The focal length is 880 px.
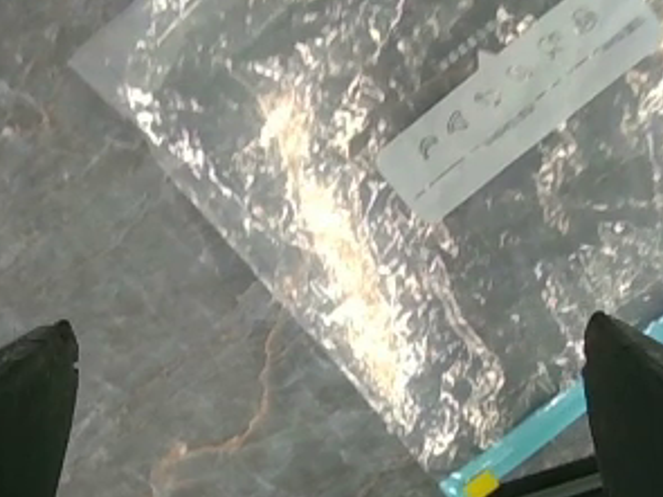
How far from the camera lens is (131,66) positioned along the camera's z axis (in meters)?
0.369

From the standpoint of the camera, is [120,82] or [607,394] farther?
[120,82]

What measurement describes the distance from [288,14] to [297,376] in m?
0.157

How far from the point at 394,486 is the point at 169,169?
0.175 metres

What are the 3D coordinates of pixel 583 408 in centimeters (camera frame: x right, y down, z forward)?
(11.0, 7.0, 38.5)

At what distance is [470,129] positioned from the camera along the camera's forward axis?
0.365 meters

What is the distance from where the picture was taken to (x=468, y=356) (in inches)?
15.25

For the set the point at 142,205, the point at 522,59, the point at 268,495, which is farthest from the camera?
the point at 268,495

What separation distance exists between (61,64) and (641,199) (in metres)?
0.251

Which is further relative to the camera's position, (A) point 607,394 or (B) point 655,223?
(B) point 655,223

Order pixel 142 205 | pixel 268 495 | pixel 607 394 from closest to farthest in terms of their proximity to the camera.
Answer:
pixel 607 394 → pixel 142 205 → pixel 268 495

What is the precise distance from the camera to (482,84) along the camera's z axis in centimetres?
36.1

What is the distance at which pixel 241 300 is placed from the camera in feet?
1.279

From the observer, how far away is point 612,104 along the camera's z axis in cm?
35.9

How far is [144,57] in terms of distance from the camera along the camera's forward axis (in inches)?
14.48

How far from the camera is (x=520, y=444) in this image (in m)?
0.391

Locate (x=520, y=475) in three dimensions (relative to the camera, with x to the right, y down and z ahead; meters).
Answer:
(0.085, 0.103, 0.400)

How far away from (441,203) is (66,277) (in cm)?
16.9

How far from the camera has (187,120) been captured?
374 millimetres

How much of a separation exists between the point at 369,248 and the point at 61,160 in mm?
139

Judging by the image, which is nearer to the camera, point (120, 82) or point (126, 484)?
point (120, 82)

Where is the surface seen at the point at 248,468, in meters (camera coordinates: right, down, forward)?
(-0.038, 0.101, 0.408)

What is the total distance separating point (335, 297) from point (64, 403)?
0.248 meters
